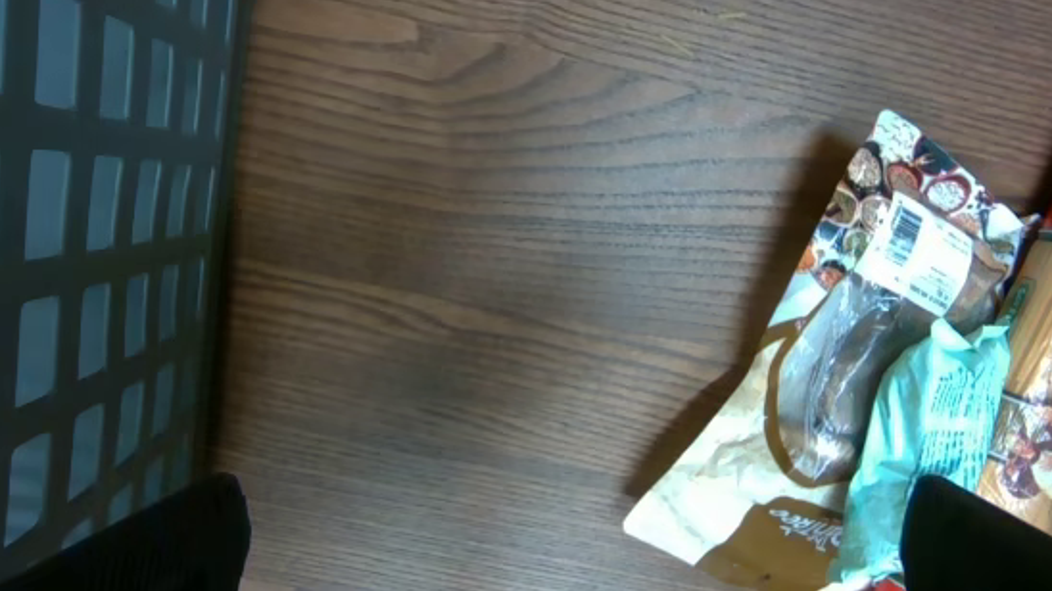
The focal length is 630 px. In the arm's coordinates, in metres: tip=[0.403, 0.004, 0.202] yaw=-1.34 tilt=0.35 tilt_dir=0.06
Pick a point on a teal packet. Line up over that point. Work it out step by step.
Teal packet: at (941, 384)
Where the gripper would land: (539, 311)
Error right in the image ≈ 0.168 m
Error up in the image ≈ -0.023 m
Image right, in the arm's axes = (cos(yaw), sin(yaw)) = (cos(-1.34), sin(-1.34)) = (0.229, -0.973)
Image up, in the arm's axes = (-sin(yaw), cos(yaw)) = (0.973, 0.229)
Move = error right × image right + error up × image up = 0.168 × (0.229, -0.973) + (-0.023) × (0.973, 0.229) = (0.016, -0.169) m
Target = tip + move = (0.403, 0.004) + (0.016, -0.169) = (0.419, -0.165) m
Length of the move = √(0.016² + (-0.169)²) = 0.170 m
Already lined up (within 0.02 m)? 0.170 ≥ 0.02, so no
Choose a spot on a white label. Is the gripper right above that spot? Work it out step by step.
White label: at (916, 258)
Where the gripper would land: (539, 311)
Error right in the image ≈ 0.162 m
Error up in the image ≈ 0.029 m
Image right, in the arm's axes = (cos(yaw), sin(yaw)) = (cos(-1.34), sin(-1.34)) = (0.229, -0.973)
Image up, in the arm's axes = (-sin(yaw), cos(yaw)) = (0.973, 0.229)
Move = error right × image right + error up × image up = 0.162 × (0.229, -0.973) + 0.029 × (0.973, 0.229) = (0.065, -0.151) m
Target = tip + move = (0.403, 0.004) + (0.065, -0.151) = (0.468, -0.147) m
Length of the move = √(0.065² + (-0.151)²) = 0.164 m
Lined up (within 0.02 m)? 0.164 ≥ 0.02, so no
